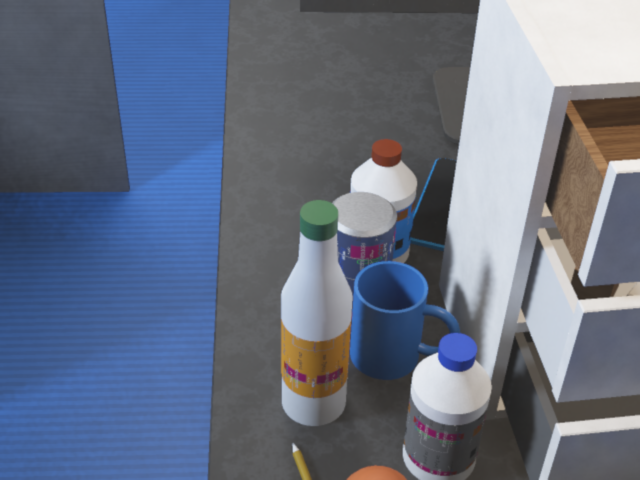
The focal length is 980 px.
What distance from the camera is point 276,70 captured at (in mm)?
1340

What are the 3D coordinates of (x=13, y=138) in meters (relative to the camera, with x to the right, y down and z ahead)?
(-0.629, -0.208, 2.008)

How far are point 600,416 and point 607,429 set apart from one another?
0.458 feet

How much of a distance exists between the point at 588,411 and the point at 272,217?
1.351ft

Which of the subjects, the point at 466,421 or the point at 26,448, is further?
the point at 26,448

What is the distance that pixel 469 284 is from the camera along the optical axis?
2.997 ft

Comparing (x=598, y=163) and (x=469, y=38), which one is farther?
(x=469, y=38)

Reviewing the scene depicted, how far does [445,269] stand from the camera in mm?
1001

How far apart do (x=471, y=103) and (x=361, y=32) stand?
0.592 m

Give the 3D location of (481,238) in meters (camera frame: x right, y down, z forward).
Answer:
(0.142, -0.001, 0.862)

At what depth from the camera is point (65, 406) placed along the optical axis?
1682 mm

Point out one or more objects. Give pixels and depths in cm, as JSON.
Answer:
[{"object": "bottle", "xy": [446, 411], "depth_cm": 78.4}]

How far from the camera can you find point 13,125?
198.6 cm

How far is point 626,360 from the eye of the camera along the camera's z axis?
28.79 inches

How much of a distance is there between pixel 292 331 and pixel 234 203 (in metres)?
0.337

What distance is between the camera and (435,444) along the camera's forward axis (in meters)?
0.814

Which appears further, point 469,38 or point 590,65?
point 469,38

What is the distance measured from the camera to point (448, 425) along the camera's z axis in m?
0.793
